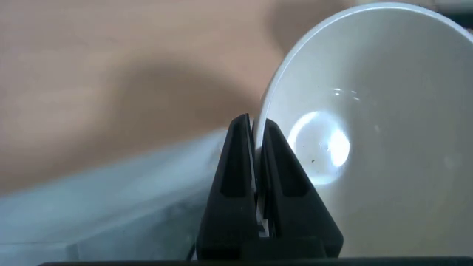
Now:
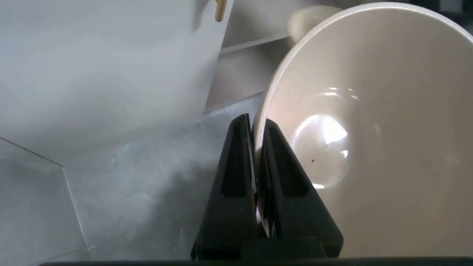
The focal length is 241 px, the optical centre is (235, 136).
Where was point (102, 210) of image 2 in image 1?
out of view
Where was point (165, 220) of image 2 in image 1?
out of view
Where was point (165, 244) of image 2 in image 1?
out of view
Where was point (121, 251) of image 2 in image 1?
out of view
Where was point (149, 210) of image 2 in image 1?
out of view
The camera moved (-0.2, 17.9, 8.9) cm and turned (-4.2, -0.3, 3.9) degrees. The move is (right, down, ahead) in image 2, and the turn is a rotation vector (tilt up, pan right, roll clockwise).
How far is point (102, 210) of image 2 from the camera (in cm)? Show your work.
In image 1: out of view, so can't triangulate
Depth by eye ≈ 70.1 cm
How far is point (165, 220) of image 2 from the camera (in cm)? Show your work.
In image 1: out of view, so can't triangulate
Depth by eye ≈ 74.7 cm
